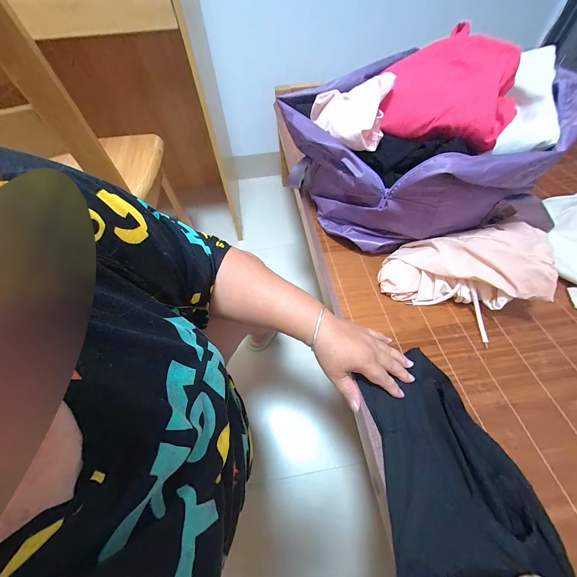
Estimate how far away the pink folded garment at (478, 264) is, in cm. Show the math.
Edge pixels: (380, 288), (553, 257)
Actual size ≈ 30.9 cm
Size in the image = √((553 - 380)² + (288 - 257)²) = 176 px
Focal length ≈ 240 px
Depth = focal length · actual size / size in the image = 240 · 30.9 / 176 = 42.1 cm
